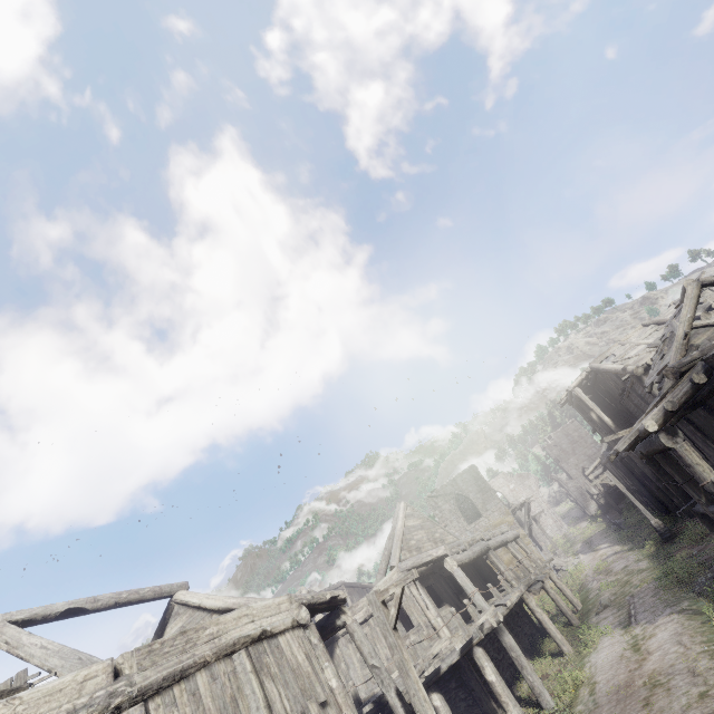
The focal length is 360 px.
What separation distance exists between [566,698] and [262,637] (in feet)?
32.0

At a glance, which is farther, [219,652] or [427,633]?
[427,633]

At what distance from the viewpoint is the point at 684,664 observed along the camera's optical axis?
8.79 metres

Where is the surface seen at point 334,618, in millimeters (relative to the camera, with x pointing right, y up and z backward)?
(-724, -8284, -11305)

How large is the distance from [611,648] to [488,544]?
6158 millimetres

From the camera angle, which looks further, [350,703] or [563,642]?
[563,642]

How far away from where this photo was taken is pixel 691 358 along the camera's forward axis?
1075 cm

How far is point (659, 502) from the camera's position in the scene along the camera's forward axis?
92.6 feet

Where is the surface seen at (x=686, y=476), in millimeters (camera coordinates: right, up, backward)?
(10425, -3792, -11289)

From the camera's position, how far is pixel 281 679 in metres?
8.22

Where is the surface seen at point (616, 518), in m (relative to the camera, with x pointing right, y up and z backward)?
(28.25, -17.55, -38.88)

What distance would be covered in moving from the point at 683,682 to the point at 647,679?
1368 millimetres

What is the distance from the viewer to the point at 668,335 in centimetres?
1681

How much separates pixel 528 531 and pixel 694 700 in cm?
2620

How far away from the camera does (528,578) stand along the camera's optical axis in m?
16.6

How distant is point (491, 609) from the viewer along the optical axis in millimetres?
13062

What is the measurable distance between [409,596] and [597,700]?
274 inches

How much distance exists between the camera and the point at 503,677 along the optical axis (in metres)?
14.4

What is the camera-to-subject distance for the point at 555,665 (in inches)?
573

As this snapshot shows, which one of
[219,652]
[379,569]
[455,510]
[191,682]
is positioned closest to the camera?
[191,682]

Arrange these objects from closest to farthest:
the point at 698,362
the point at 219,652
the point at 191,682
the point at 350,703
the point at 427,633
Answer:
the point at 191,682, the point at 219,652, the point at 350,703, the point at 698,362, the point at 427,633

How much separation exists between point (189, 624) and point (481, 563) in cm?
1658

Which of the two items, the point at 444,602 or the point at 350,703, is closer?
the point at 350,703
